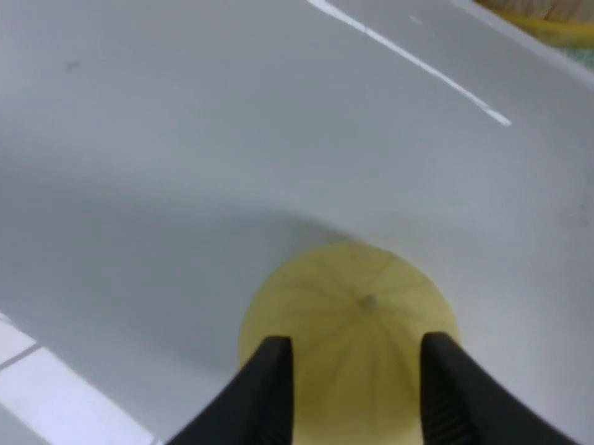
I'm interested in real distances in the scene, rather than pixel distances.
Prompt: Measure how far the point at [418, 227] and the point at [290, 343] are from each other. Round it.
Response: Roughly 6 cm in a straight line.

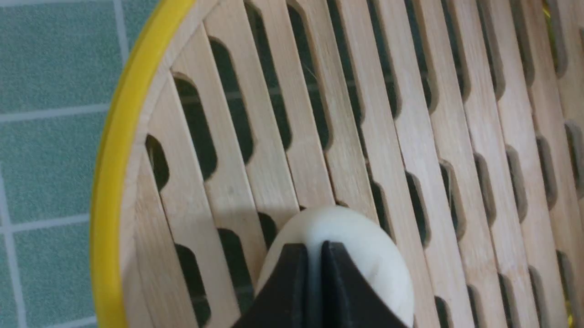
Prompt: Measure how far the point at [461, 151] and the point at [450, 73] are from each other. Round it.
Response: Roughly 3 cm in a straight line.

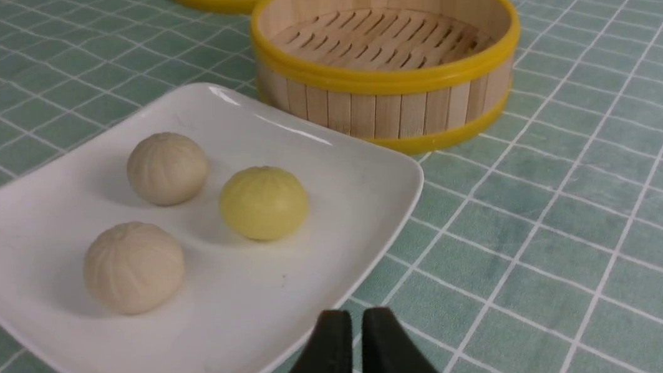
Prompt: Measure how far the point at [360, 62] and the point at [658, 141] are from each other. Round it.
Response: Roughly 25 cm in a straight line.

